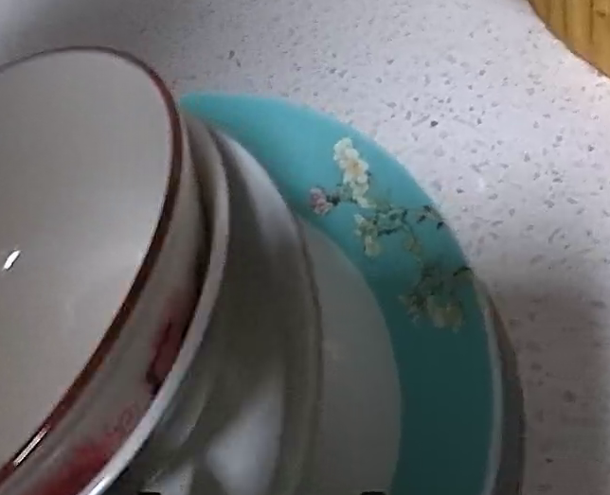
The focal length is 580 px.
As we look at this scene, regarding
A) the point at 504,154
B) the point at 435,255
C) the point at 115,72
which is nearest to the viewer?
the point at 115,72

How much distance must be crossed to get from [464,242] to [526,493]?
0.302 ft

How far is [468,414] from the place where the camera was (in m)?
0.125

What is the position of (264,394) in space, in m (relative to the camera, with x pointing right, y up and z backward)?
(-0.008, -0.028, -0.107)

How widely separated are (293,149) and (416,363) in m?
0.072

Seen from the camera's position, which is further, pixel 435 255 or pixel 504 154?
pixel 504 154

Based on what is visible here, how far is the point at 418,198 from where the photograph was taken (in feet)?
0.495

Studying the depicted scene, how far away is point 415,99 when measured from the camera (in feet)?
0.824

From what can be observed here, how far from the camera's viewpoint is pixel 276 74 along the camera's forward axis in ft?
0.916

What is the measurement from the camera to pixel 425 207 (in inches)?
5.88

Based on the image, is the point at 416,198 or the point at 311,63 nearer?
the point at 416,198

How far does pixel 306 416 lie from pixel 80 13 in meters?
0.365

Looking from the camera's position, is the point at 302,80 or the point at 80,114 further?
the point at 302,80

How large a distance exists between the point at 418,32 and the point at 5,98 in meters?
0.206

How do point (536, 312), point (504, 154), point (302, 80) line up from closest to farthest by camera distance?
point (536, 312), point (504, 154), point (302, 80)

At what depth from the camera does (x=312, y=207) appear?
0.533 feet

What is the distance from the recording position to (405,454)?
0.420 feet

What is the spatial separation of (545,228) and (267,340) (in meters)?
0.141

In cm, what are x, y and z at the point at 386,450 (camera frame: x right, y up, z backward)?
(2.0, -4.7, -12.9)

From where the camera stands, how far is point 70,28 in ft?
1.179

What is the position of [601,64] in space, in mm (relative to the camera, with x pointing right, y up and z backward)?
(136, 90, -236)

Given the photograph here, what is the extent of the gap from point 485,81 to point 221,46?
0.139 m

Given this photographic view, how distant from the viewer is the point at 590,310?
0.187 m
